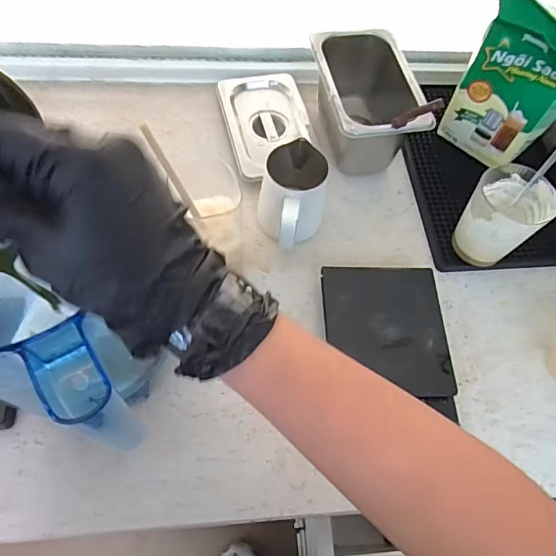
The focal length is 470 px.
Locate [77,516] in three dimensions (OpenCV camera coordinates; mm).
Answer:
(-170, 202, 398)

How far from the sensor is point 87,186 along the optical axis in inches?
6.98

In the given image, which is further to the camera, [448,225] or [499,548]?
[448,225]

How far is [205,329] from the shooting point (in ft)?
0.640

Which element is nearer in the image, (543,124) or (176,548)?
(543,124)

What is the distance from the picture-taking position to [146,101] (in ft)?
2.072

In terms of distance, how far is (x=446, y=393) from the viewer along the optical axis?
0.441m

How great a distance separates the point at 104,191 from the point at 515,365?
0.450 meters

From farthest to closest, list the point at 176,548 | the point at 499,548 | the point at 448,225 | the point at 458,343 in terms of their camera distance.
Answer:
1. the point at 176,548
2. the point at 448,225
3. the point at 458,343
4. the point at 499,548

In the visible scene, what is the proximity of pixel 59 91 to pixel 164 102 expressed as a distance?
0.136 meters

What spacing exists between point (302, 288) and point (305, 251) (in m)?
0.044

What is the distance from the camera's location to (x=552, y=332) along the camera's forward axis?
0.503 meters

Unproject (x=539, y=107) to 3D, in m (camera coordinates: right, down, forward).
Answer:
(0.285, -0.187, 0.513)

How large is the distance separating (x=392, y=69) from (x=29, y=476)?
0.566m

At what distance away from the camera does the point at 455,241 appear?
0.525 metres

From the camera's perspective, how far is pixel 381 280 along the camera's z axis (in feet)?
1.580

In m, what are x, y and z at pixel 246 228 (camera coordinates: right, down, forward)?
(-0.036, -0.056, 0.538)

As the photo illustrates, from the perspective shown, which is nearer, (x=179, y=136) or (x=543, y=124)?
(x=543, y=124)

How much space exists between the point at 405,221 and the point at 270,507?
0.345 metres

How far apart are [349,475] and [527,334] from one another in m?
0.363

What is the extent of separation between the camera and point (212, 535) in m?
1.074

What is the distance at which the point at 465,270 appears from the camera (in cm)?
52.9

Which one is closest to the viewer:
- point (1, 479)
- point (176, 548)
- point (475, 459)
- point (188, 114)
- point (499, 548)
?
point (499, 548)
